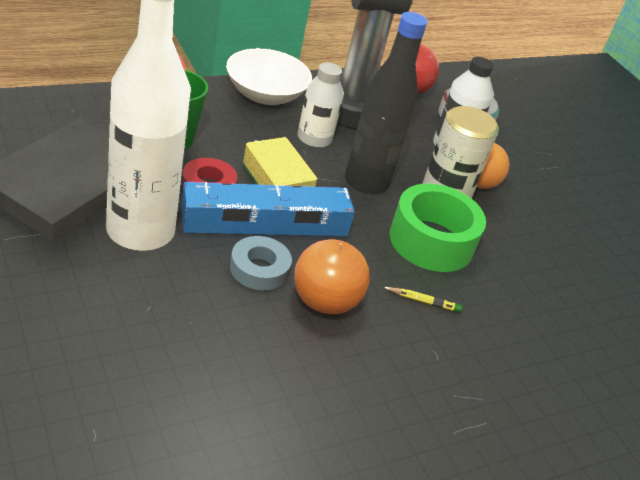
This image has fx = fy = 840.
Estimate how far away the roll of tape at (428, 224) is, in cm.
96.6
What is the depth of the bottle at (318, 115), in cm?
111.7
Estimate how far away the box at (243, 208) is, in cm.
96.2
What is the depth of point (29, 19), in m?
2.400
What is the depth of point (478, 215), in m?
1.003
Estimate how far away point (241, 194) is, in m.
0.960
